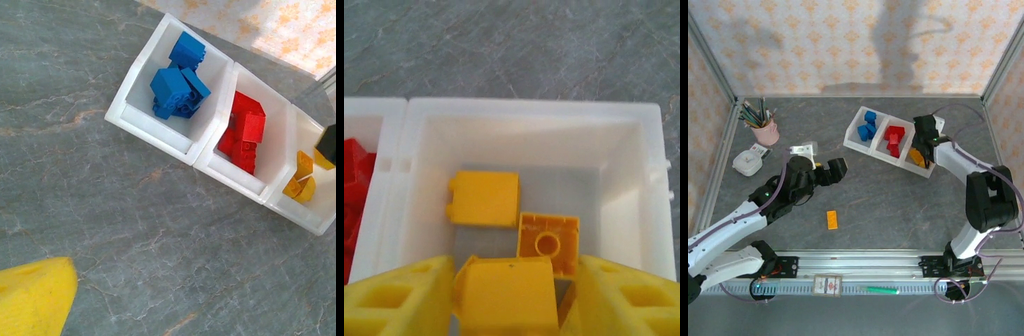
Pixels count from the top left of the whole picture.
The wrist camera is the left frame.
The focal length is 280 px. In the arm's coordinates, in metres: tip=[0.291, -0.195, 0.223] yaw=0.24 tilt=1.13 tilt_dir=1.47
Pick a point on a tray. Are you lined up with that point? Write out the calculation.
Tray: at (159, 131)
Where the gripper would land if it went straight down: (73, 315)
Gap right in the picture ~ 0.041 m
Gap up in the picture ~ 0.197 m
Picture right, in the arm's axes = (cos(yaw), sin(yaw)) = (cos(0.24), sin(0.24)) = (0.971, 0.238)
Picture up, in the arm's axes = (-sin(yaw), cos(yaw)) = (-0.238, 0.971)
Move = gap right * picture right + gap up * picture up = 0.041 * (0.971, 0.238) + 0.197 * (-0.238, 0.971) = (-0.007, 0.201) m
Goal = tip + move = (0.291, -0.195) + (-0.007, 0.201) = (0.284, 0.006) m
Distance to move = sqrt((-0.007)**2 + 0.201**2) = 0.201 m
Lined up (within 0.02 m)? 0.201 >= 0.02, so no
